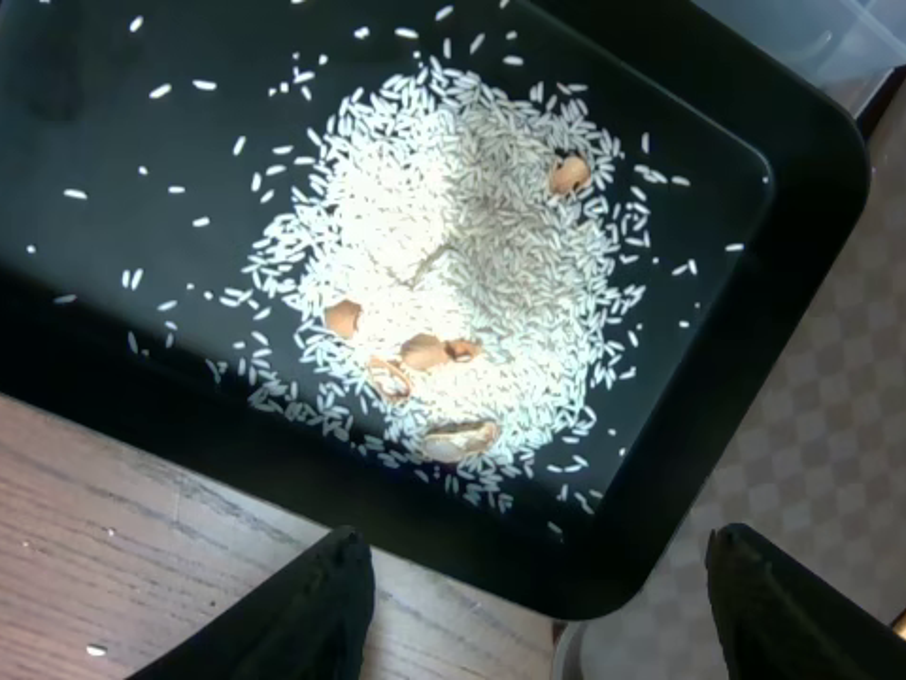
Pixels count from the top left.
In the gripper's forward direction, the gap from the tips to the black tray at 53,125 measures 12.8 cm.
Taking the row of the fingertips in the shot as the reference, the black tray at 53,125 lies above it.
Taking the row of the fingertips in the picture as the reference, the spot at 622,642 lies below it.
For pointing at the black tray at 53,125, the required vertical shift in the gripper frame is up.
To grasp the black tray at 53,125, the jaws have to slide left.
